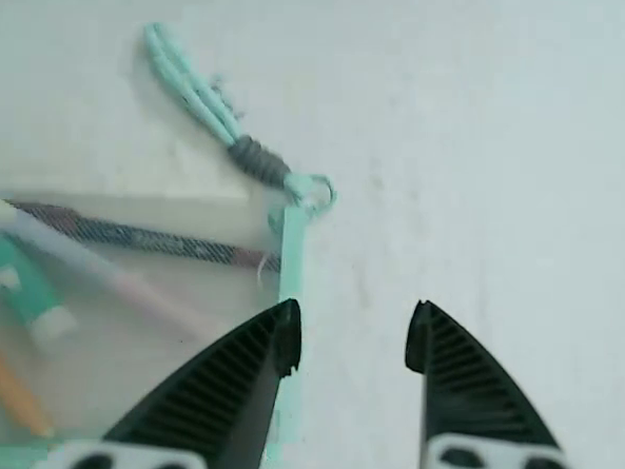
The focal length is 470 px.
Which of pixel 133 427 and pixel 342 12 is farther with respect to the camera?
pixel 342 12

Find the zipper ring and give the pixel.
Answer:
(309, 192)

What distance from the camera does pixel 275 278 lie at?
0.273 m

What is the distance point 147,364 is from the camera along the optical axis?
0.251m

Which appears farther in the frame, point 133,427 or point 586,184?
point 586,184

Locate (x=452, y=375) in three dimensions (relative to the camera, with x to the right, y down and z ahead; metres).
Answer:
(0.029, 0.029, 0.097)

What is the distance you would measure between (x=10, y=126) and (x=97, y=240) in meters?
0.085

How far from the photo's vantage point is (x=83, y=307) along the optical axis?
0.255 meters

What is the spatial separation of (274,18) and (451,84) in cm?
12.7

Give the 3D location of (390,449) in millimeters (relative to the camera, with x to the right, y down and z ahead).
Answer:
(43, 118, 258)

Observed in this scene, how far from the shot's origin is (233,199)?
28.4 centimetres

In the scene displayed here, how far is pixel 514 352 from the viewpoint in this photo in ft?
0.923

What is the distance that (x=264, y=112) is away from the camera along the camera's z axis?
0.303 m

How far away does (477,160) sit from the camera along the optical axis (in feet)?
1.024

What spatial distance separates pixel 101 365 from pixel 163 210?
8.9 cm

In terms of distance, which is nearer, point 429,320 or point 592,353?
point 429,320

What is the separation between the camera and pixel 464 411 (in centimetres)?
8.6

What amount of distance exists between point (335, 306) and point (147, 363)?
0.345ft
